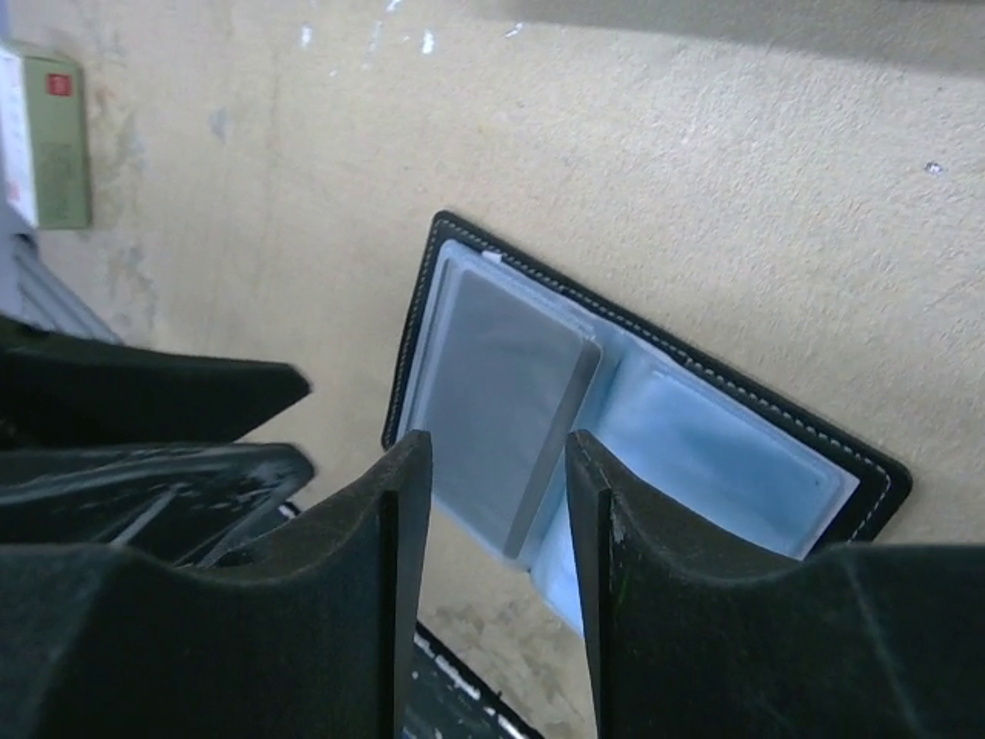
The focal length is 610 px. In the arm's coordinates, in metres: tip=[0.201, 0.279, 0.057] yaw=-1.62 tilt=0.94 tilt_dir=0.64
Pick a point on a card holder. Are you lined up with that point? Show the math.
Card holder: pixel (514, 357)
Spot straight below the gripper: (579, 412)
Error right in the picture ≈ -0.023 m
Error up in the picture ≈ 0.014 m
Picture right, in the arm's axes = (cos(yaw), sin(yaw)) = (cos(-1.62), sin(-1.62)) = (-0.049, -0.999)
Picture up, in the arm's axes = (-sin(yaw), cos(yaw)) = (0.999, -0.049)
Move = error right × picture right + error up × picture up = -0.023 × (-0.049, -0.999) + 0.014 × (0.999, -0.049) = (0.015, 0.022) m
New position = tip + move = (0.201, 0.279) + (0.015, 0.022) = (0.216, 0.301) m
Length of the move = √(0.015² + 0.022²) = 0.027 m
Lined up (within 0.02 m)? 0.027 ≥ 0.02, so no
